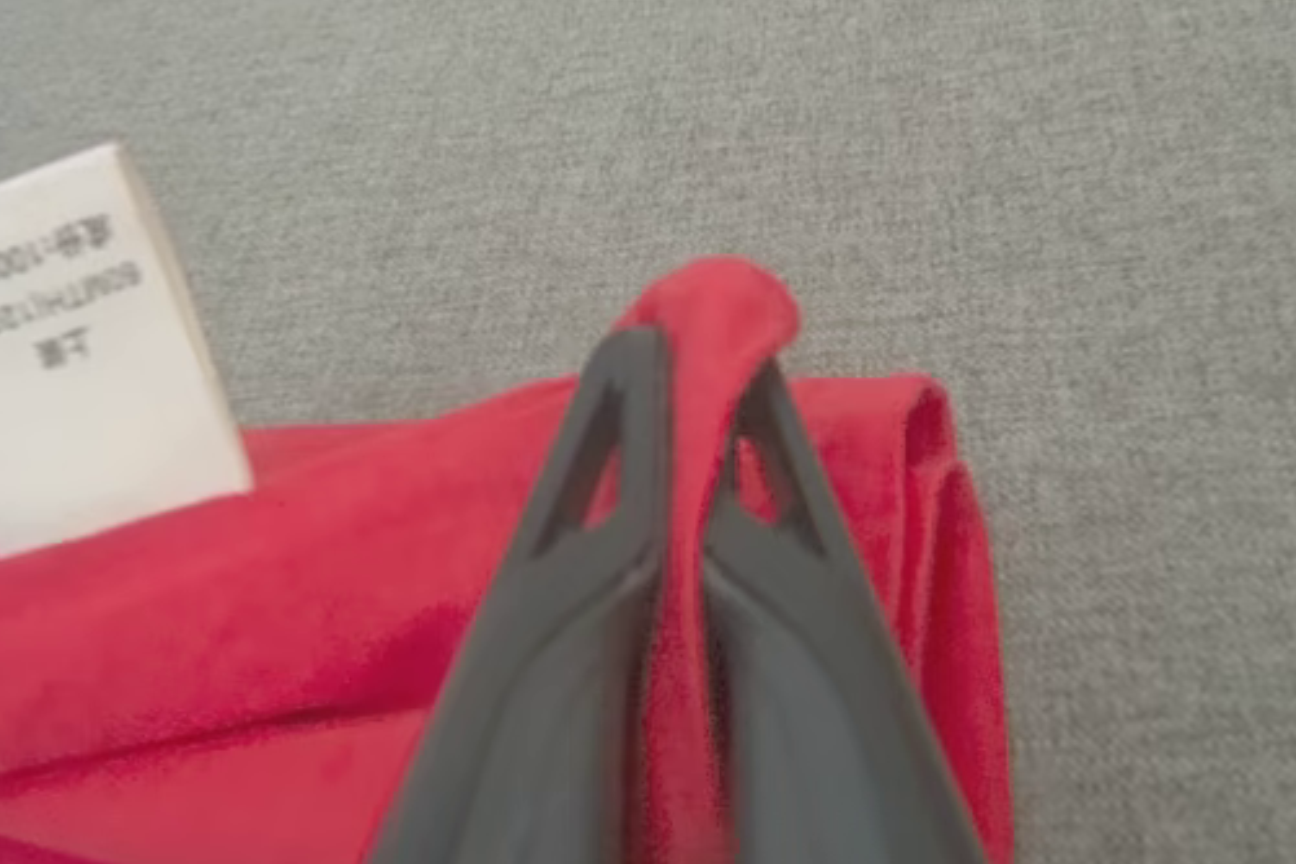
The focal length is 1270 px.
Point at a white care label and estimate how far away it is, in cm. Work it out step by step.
Position in the image: (40, 280)
Edges: (7, 183), (120, 521)
Size in the image = √((120 - 7)² + (521 - 183)²) = 356 px
True size ≈ 3.2 cm
Depth = focal length · true size / size in the image = 1270 · 3.2 / 356 = 11.4 cm
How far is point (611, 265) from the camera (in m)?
0.178
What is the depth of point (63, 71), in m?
0.270
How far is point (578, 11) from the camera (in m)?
0.230
